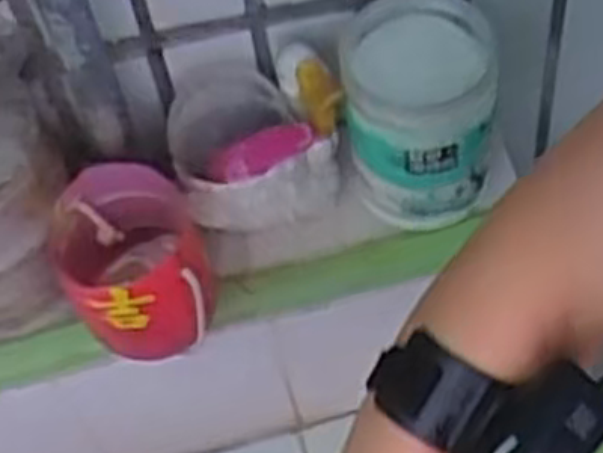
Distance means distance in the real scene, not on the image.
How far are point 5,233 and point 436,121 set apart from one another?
0.916 feet

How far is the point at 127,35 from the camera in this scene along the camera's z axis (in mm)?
759

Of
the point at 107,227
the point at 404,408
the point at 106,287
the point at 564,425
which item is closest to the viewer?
the point at 564,425

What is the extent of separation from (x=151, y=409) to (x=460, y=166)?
0.332 m

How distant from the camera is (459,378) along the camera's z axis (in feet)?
1.421

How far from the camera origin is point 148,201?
2.516 feet

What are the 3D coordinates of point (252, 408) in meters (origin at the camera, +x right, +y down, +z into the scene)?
(-0.041, 0.152, 0.931)

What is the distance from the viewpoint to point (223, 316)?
788mm

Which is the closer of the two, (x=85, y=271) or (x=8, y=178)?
(x=8, y=178)

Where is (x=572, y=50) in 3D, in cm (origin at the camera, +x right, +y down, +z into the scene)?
(21.0, -13.6, 85.5)

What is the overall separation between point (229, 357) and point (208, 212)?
5.77 inches

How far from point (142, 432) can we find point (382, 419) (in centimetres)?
50.7

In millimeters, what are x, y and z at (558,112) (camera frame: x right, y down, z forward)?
(210, -93, 899)

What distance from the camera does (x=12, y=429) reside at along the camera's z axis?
87.3cm

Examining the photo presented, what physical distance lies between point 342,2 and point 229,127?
0.126m

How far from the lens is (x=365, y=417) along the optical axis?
46.4 cm

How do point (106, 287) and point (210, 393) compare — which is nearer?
point (106, 287)

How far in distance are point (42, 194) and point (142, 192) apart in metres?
0.070

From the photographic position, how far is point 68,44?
2.182ft

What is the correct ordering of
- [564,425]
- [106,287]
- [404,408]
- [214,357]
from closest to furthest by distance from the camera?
[564,425]
[404,408]
[106,287]
[214,357]

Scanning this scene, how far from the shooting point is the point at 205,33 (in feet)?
2.553

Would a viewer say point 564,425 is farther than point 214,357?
No

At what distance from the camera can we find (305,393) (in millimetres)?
933
